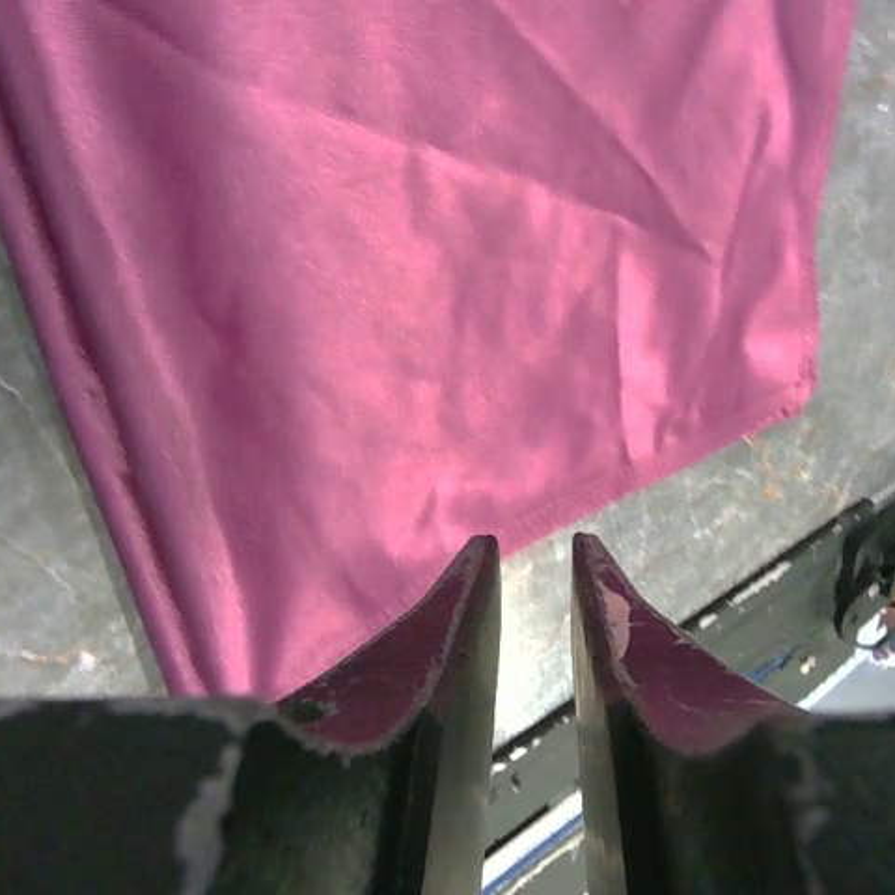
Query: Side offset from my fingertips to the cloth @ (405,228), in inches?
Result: left: 1.1 in
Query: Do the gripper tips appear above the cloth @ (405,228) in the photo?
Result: no
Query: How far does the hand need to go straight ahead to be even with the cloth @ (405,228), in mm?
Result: 75 mm
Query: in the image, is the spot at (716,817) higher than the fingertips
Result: no
